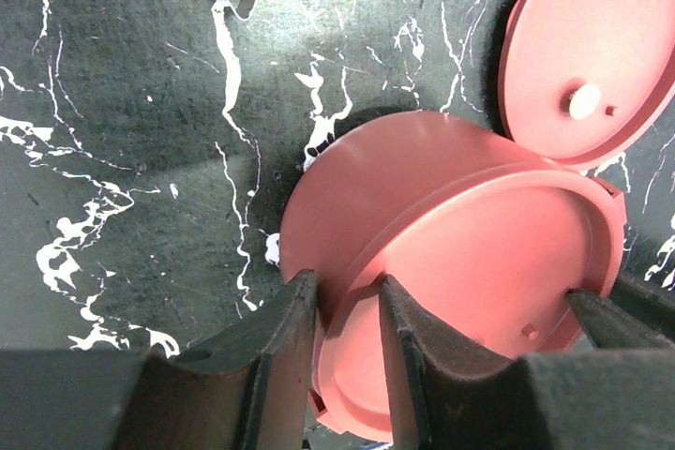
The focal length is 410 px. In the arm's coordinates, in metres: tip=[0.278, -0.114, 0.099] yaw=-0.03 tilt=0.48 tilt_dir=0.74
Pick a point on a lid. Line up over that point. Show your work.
Lid: pixel (597, 53)
Spot straight below the gripper: (345, 277)
Offset right in the image ≈ 0.188 m
Offset up in the image ≈ 0.058 m
Image right, in the arm's axes = (cos(yaw), sin(yaw)) = (cos(-0.03), sin(-0.03)) = (1.000, -0.030)
Image up, in the arm's axes = (-sin(yaw), cos(yaw)) = (0.030, 1.000)
Move = offset right × image right + offset up × image up = 0.188 × (1.000, -0.030) + 0.058 × (0.030, 1.000) = (0.190, 0.052) m
Goal = tip + move = (0.278, -0.114) + (0.190, 0.052) = (0.468, -0.062) m
Length of the move = √(0.190² + 0.052²) = 0.197 m
Already lined up (within 0.02 m)? 0.197 ≥ 0.02, so no
